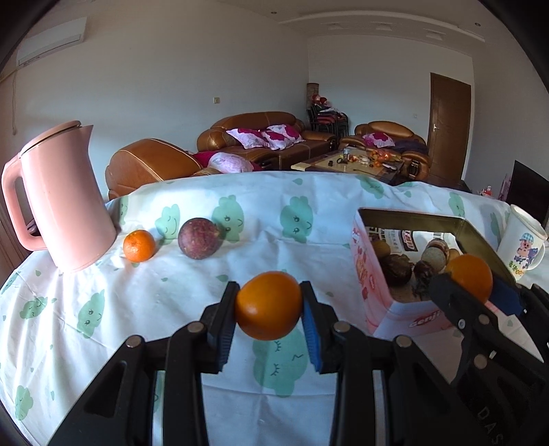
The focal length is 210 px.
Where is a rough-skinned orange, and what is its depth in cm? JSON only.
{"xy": [269, 302], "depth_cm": 9.3}
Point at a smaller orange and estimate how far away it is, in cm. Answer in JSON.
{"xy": [140, 245], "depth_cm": 22.9}
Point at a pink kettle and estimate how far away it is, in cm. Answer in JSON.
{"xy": [88, 223], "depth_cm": 23.0}
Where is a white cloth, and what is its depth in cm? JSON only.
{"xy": [290, 222], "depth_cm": 27.4}
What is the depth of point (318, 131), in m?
3.599
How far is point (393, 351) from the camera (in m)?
0.059
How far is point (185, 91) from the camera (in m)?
1.927
